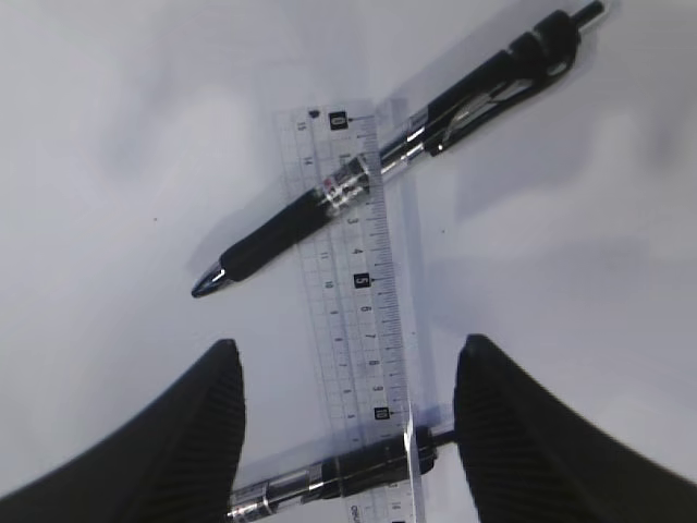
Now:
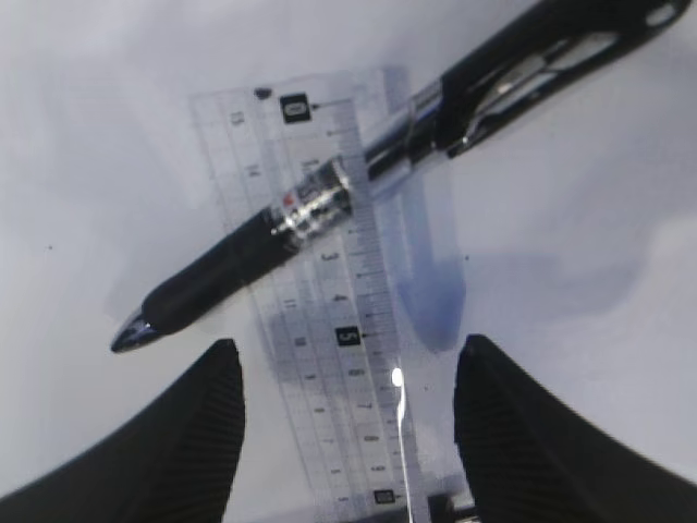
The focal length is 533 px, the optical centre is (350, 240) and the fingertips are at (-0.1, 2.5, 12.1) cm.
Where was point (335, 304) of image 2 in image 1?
[355, 256]
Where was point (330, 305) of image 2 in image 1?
[351, 257]
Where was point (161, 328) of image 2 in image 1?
[232, 276]
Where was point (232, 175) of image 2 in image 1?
[294, 164]
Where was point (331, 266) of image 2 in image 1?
[353, 228]
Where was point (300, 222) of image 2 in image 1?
[335, 196]
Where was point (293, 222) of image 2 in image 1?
[331, 197]
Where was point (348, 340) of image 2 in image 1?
[362, 283]
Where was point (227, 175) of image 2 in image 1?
[291, 164]
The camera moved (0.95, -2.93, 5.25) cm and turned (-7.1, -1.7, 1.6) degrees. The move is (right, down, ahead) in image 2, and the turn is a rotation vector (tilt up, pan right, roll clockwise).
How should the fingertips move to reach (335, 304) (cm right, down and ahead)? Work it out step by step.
Match in image 1: (355, 256)
Lens distortion: small
With the camera's turn undone = (355, 256) rotated by (7.1, 1.7, -1.6) degrees = (370, 189)
Shift in y = 189 - 304 = -115 px
Pixels from centre = 189 - 240 = -51 px
Depth = (focal length × move down - pixels from centre × move ahead) / shift = (533 × (-2.93) - (-51) × 5.25) / (-115) = (-1561.69 - (-267.75)) / (-115) = -1293.94 / (-115) = 11.3 cm
Right of the camera = (x - centre x) × depth / focal length = (335 - 350) × 11.3 / 533 = -0.3 cm
Down from the camera = (y - centre y) × depth / focal length = (304 - 240) × 11.3 / 533 = 1.4 cm
From the fingertips = (right, down, depth) - fingertips = (-0.3, 1.4, 11.3) - (-0.1, 2.5, 12.1) = (-0.2, -1.1, -0.8) cm
If I closed now, would that point be between the fingertips? maybe
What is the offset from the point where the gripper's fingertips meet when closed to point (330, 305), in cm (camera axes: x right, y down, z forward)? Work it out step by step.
Match in image 1: (351, 257)
Lens distortion: small
With the camera's turn undone = (351, 257) rotated by (7.1, 1.7, -1.6) degrees = (366, 191)
Shift in y = 191 - 305 = -114 px
Pixels from centre = 191 - 240 = -49 px
Depth = (focal length × move down - pixels from centre × move ahead) / shift = (533 × (-2.93) - (-49) × 5.25) / (-114) = (-1561.69 - (-257.25)) / (-114) = -1304.44 / (-114) = 11.4 cm
Right of the camera = (x - centre x) × depth / focal length = (330 - 350) × 11.4 / 533 = -0.4 cm
Down from the camera = (y - centre y) × depth / focal length = (305 - 240) × 11.4 / 533 = 1.4 cm
From the fingertips = (right, down, depth) - fingertips = (-0.4, 1.4, 11.4) - (-0.1, 2.5, 12.1) = (-0.3, -1.1, -0.7) cm
If I closed now, would that point be between the fingertips? maybe
